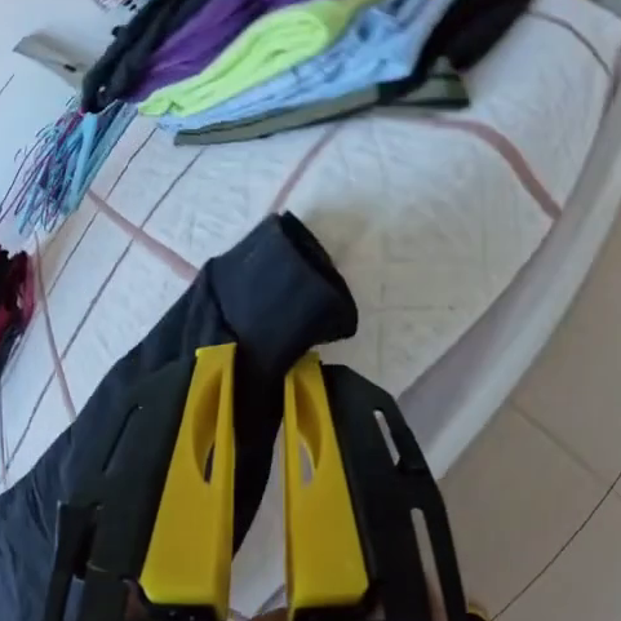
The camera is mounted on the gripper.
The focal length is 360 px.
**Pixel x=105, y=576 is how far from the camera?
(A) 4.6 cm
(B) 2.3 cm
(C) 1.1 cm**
A

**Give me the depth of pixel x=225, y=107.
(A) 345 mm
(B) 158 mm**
A

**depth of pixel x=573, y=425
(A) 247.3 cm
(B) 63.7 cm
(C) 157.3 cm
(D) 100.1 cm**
B

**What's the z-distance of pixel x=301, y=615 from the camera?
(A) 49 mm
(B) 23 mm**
A

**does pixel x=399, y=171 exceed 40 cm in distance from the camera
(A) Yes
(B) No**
B

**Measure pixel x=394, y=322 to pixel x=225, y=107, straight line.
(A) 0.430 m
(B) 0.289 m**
B

